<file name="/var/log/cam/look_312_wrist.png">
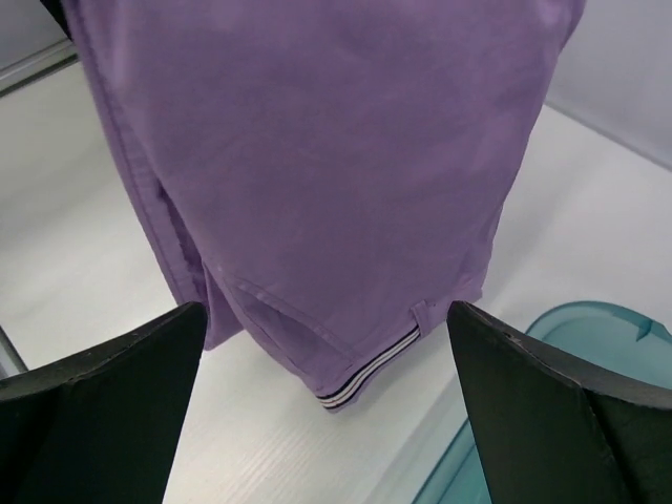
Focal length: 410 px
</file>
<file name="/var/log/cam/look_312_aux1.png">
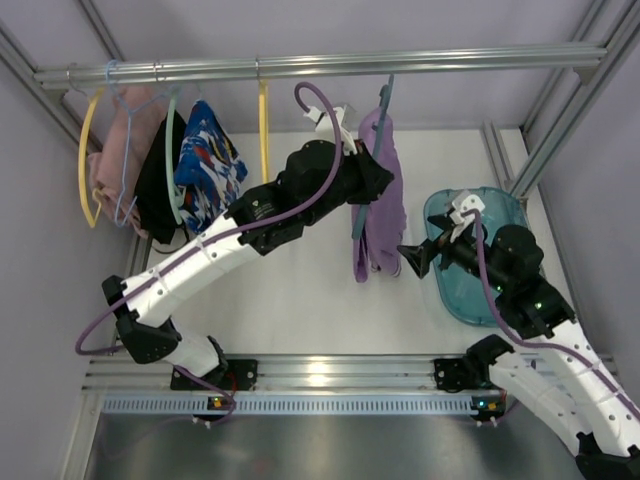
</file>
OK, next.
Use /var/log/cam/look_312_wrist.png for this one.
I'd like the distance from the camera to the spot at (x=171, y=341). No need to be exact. 12 cm.
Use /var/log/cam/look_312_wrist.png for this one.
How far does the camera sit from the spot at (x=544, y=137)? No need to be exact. 56 cm.
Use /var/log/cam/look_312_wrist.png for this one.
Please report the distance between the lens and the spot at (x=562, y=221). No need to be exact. 49 cm.
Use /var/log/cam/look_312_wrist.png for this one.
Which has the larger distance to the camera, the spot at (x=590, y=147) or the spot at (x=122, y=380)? The spot at (x=590, y=147).
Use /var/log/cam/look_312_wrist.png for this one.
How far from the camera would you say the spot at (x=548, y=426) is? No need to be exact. 8 cm.
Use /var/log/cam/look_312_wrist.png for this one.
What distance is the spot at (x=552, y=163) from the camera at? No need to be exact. 54 cm.
